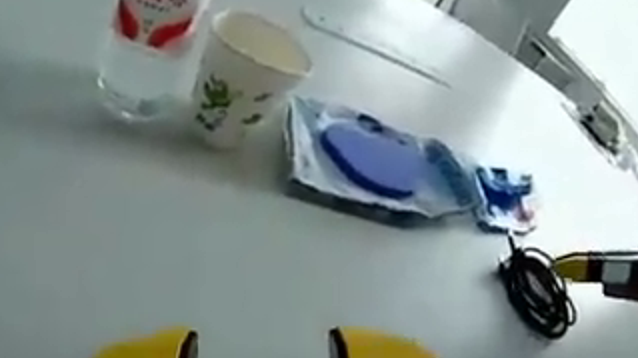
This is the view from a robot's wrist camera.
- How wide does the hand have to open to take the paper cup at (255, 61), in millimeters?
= 60
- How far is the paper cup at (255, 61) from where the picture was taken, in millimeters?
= 249
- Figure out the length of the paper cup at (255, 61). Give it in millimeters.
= 93
